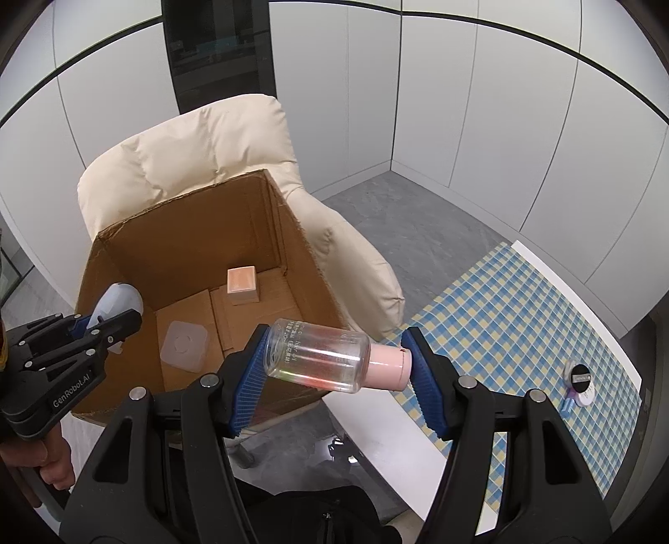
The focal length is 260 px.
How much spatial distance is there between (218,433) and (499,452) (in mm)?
377

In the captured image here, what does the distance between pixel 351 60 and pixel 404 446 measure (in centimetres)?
131.3

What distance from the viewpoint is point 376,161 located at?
1449mm

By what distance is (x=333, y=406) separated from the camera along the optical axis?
29.9 cm

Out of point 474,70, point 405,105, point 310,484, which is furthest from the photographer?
point 405,105

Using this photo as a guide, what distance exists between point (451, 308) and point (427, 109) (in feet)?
3.902

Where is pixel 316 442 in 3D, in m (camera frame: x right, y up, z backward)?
(-0.055, -0.518, -0.616)

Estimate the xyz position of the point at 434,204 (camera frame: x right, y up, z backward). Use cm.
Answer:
(55.0, 33.1, -133.3)

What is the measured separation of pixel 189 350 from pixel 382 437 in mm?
317

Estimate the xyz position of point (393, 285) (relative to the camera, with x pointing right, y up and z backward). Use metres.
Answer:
(0.082, -0.030, -0.355)

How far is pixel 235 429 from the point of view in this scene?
0.200 ft

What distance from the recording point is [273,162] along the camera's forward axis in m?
0.505

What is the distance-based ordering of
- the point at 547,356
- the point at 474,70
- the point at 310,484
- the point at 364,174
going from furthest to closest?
the point at 364,174
the point at 474,70
the point at 310,484
the point at 547,356

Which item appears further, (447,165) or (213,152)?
(447,165)

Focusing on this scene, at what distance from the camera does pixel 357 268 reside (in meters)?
0.379

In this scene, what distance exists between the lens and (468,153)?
1.088m

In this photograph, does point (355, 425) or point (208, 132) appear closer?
point (355, 425)

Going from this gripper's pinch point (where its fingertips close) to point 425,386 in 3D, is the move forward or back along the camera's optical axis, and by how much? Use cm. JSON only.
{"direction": "back", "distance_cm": 4.6}

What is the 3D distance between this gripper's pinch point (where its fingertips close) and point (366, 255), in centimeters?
25.4

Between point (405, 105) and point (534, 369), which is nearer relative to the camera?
point (534, 369)

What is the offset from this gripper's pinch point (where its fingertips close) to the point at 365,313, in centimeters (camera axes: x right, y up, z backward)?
(4.5, -4.1, -26.3)

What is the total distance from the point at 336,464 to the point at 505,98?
1496 millimetres

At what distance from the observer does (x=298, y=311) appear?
1.447 feet

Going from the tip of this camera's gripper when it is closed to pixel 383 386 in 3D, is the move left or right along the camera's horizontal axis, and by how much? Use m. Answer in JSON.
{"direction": "right", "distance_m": 0.019}

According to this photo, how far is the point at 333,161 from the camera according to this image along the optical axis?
1238 mm

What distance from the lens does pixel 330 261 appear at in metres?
0.430

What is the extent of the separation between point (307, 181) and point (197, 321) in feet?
3.131
